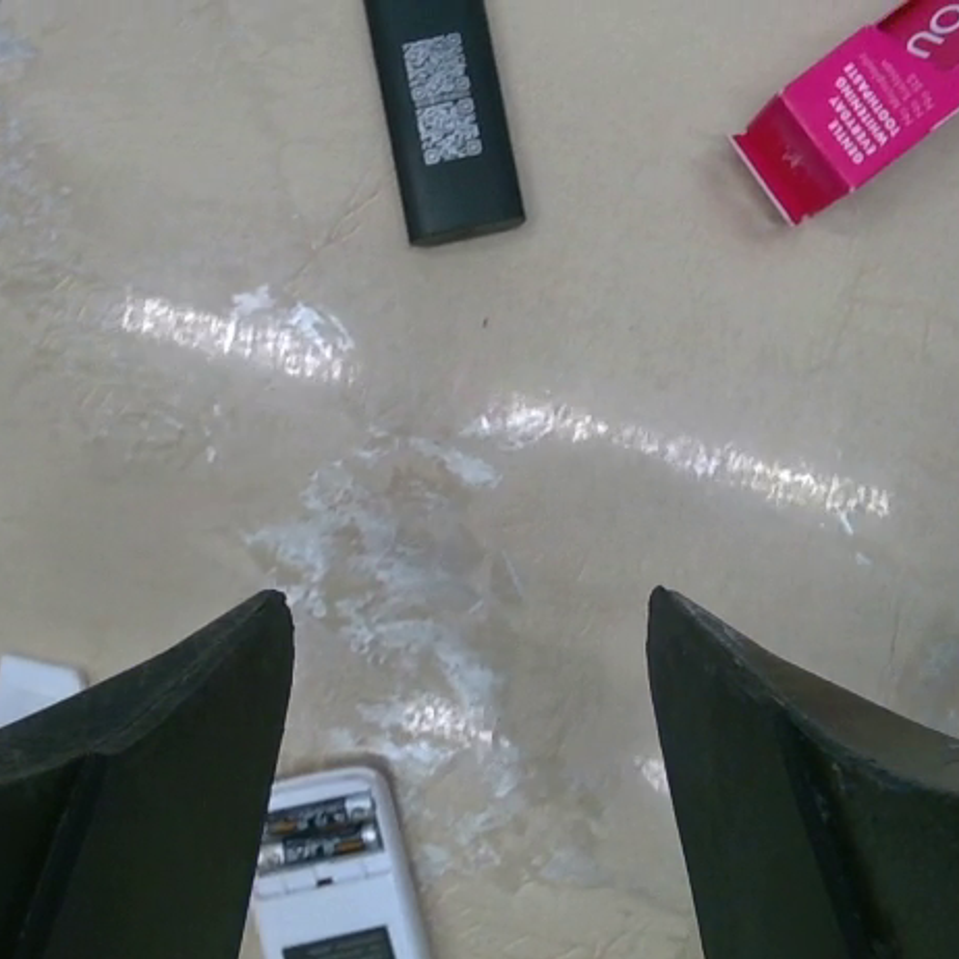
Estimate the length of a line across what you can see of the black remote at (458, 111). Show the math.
Actual span ≈ 3.8 cm
Edges: (389, 125), (503, 103)
Span in pixels = √((503 - 389)² + (125 - 103)²) = 116 px
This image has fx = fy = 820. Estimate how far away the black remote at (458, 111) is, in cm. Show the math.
Distance = focal length · actual span / span in pixels = 820 · 3.8 / 116 = 26.9 cm
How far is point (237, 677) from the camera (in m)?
0.11
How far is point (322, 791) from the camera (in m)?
0.27
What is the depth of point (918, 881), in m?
0.06
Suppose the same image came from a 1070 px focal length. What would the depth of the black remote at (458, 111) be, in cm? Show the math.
Distance = focal length · actual span / span in pixels = 1070 · 3.8 / 116 = 35.1 cm
